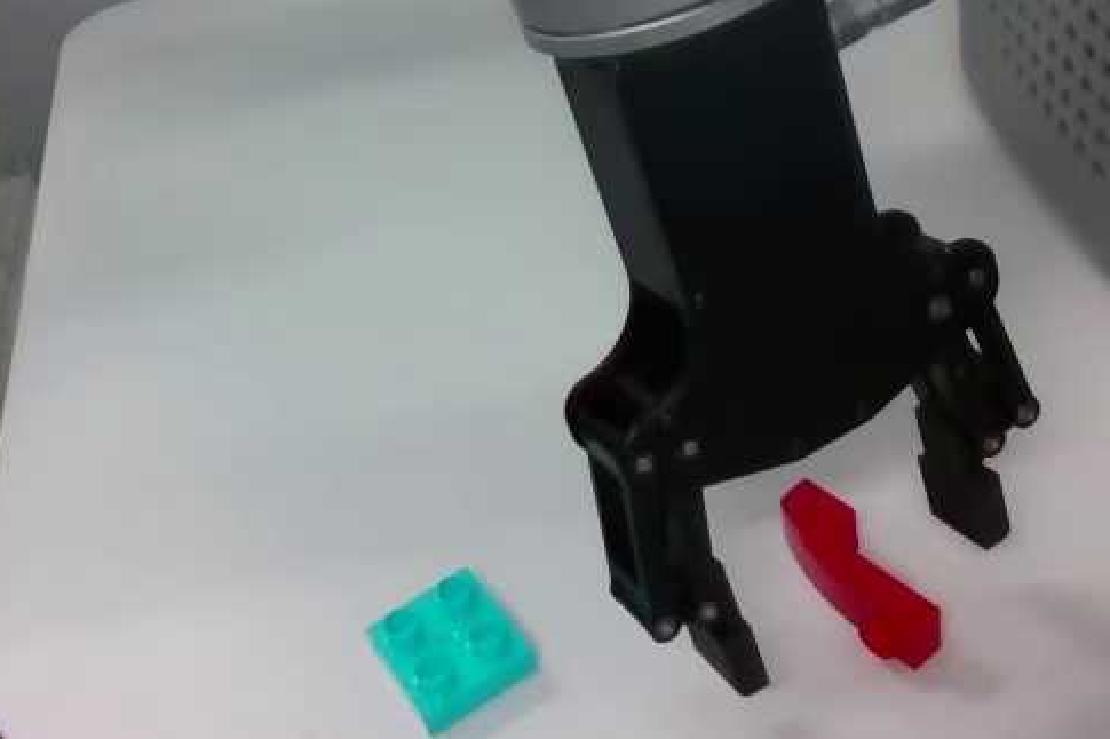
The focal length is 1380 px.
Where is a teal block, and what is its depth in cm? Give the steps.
Pixel: (452, 644)
Edges: (399, 683), (504, 614)
Size in the image = √((504 - 399)² + (683 - 614)²) = 126 px
True size ≈ 3.0 cm
Distance = focal length × true size / size in the image = 1380 × 3.0 / 126 = 32.9 cm
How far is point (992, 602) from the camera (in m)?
0.320
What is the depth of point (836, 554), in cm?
32.7
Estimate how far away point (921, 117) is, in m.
0.456
